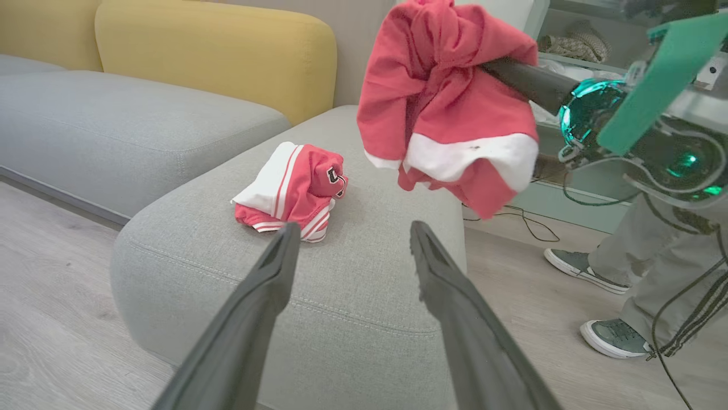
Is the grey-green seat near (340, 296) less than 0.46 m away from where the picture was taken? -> yep
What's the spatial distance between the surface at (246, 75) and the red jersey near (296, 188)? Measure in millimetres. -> Roughly 951 mm in a straight line.
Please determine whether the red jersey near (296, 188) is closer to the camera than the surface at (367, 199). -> yep
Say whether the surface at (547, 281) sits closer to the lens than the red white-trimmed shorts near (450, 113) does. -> nope
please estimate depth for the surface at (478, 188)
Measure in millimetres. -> Close to 204 mm.
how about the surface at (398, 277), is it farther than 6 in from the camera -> yep
